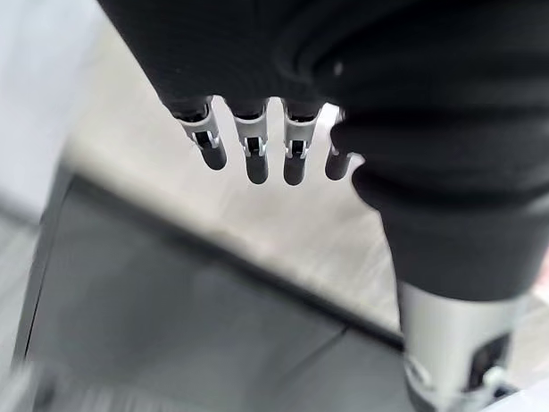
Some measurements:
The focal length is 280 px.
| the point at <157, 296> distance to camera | 15 in. |
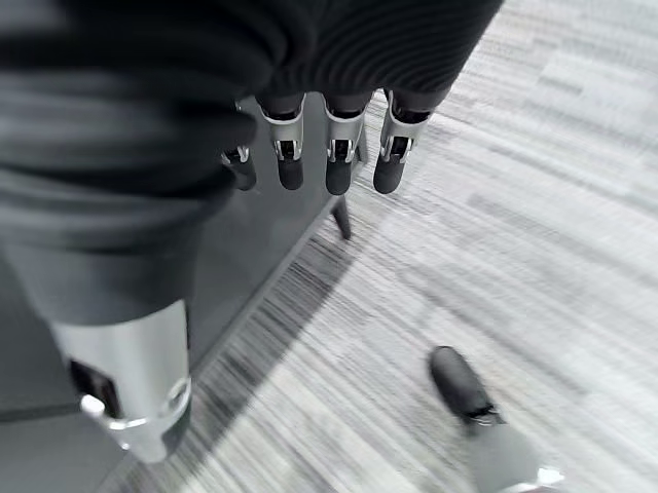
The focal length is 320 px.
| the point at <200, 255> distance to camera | 12 in. |
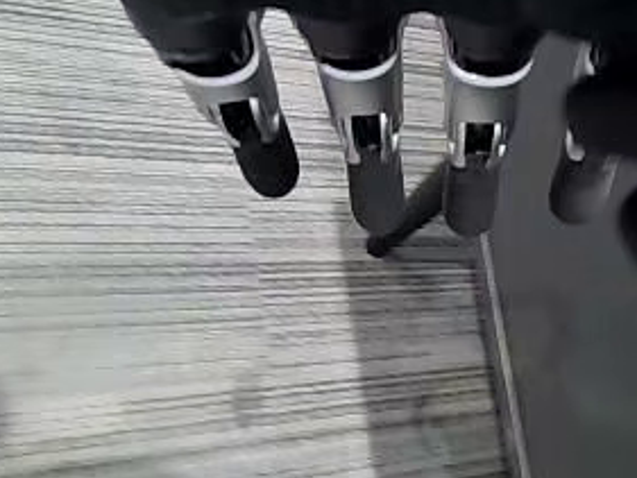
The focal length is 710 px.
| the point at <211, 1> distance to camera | 4 in. |
